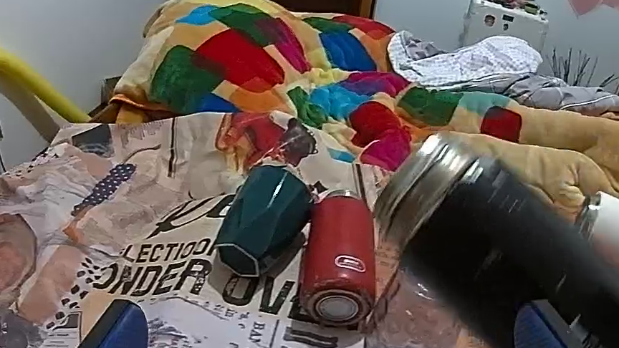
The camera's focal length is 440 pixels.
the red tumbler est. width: 5.7 cm
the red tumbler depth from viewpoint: 32.2 cm
